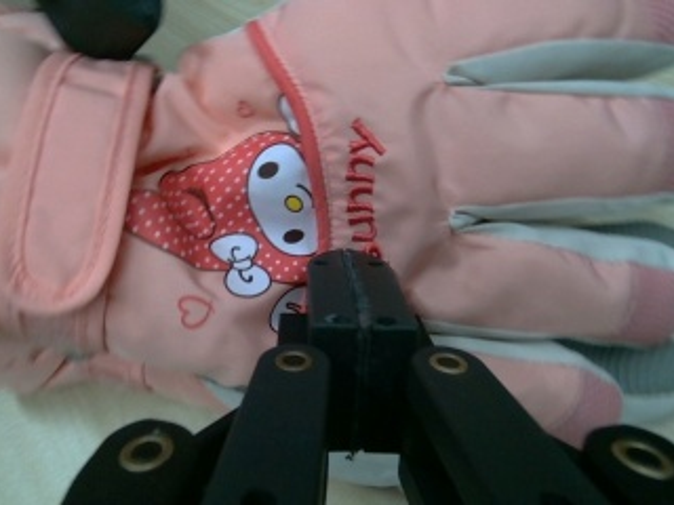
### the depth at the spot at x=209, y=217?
11.3cm

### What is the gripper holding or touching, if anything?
It doesn't appear to be holding anything; its tips are over a pink glove, and whether they touch it isn't clear.

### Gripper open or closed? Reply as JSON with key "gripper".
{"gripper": "closed"}

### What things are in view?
pink glove, black gripper, pale surface

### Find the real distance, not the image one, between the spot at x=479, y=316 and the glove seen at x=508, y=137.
3.7cm

